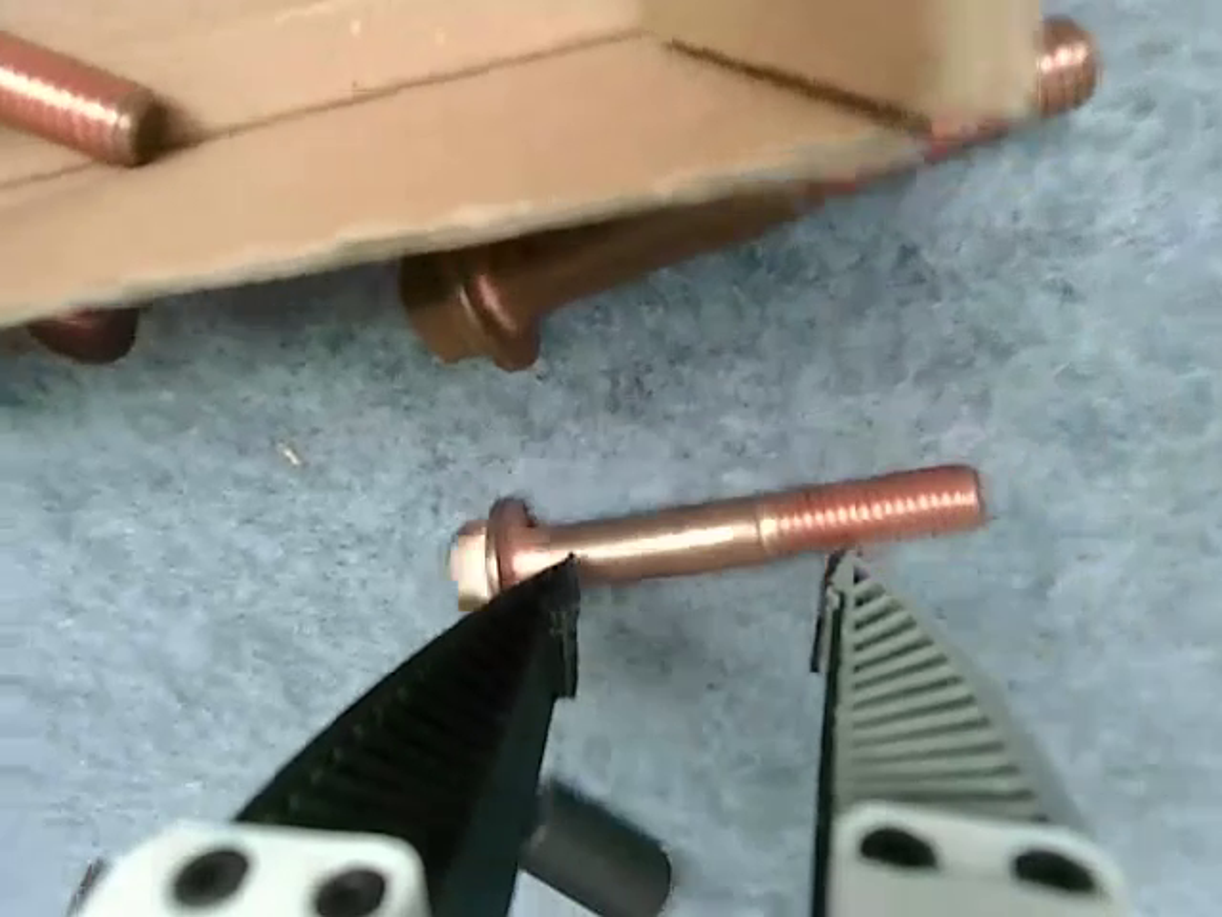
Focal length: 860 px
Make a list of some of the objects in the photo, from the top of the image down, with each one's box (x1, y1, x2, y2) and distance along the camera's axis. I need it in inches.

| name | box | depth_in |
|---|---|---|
| copper bolt | [449, 466, 985, 611] | 5.0 |
| black cylinder | [521, 781, 672, 917] | 6.5 |

